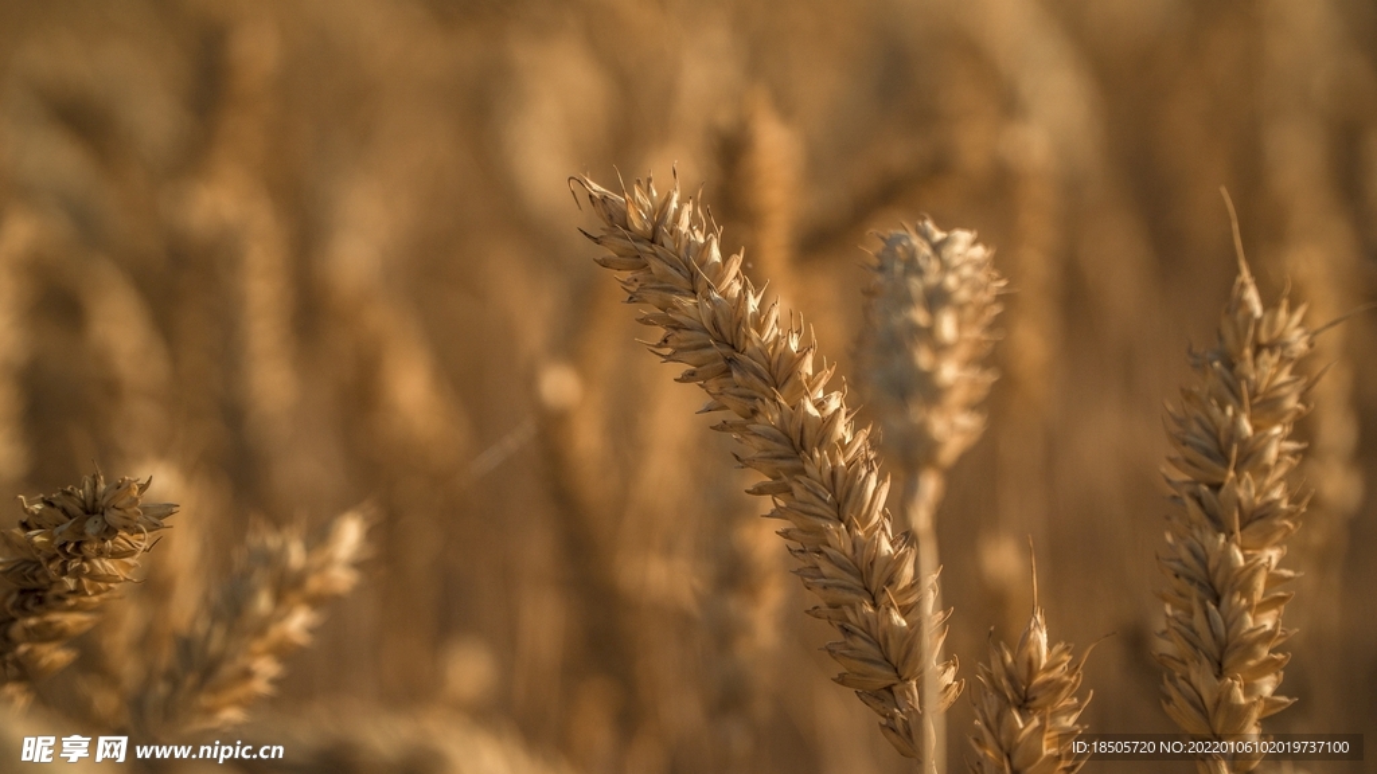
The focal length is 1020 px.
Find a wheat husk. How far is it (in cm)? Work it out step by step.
Location: (788, 446)
Edge pixels: (639, 182), (924, 757)
Size in the image = sqrt((924 - 639)^2 + (757 - 182)^2) = 642 px
True size ≈ 8.5 cm
Depth = focal length * true size / size in the image = 1020 * 8.5 / 642 = 13.5 cm
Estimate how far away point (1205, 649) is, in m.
0.14
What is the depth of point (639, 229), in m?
0.14
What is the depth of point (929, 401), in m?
0.13
